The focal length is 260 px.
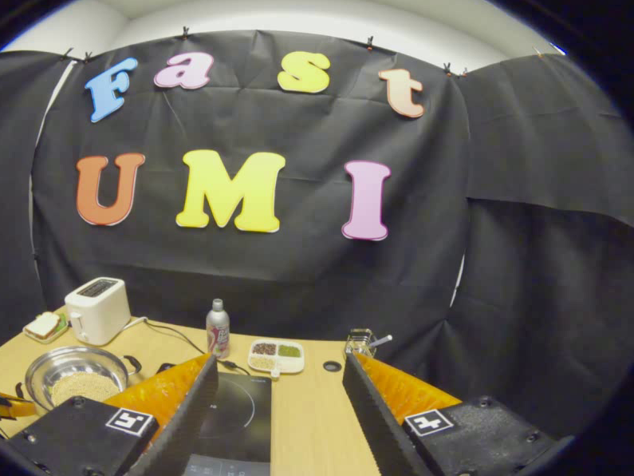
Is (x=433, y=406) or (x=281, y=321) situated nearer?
(x=433, y=406)

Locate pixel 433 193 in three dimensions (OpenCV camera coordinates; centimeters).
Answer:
(46.1, -20.2, 92.1)

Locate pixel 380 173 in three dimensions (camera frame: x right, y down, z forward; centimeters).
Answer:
(23.6, -26.4, 88.6)

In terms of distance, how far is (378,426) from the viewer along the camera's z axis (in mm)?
75

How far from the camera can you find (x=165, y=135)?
76.1 cm

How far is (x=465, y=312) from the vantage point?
2.772ft

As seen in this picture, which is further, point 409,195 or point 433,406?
point 409,195

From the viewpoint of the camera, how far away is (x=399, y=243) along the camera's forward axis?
0.904 meters

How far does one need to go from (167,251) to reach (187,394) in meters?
0.829

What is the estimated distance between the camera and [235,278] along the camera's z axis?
0.822 meters

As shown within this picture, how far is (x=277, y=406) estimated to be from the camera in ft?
1.492

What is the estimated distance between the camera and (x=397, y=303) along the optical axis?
91.1 cm

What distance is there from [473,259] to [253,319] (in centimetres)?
87.9

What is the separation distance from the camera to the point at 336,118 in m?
0.877

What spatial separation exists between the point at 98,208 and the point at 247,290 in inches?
27.40

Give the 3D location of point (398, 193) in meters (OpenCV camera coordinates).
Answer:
(0.301, -0.186, 0.899)

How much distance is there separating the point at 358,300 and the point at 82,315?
0.906 meters

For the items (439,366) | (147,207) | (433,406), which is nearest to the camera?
(433,406)

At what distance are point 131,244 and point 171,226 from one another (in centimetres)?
17.9

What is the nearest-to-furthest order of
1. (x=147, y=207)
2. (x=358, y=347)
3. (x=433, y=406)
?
(x=433, y=406), (x=358, y=347), (x=147, y=207)

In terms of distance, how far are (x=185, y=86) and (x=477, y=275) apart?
141.6 cm

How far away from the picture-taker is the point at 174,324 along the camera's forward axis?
2.577ft

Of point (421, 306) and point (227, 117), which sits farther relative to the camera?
point (421, 306)
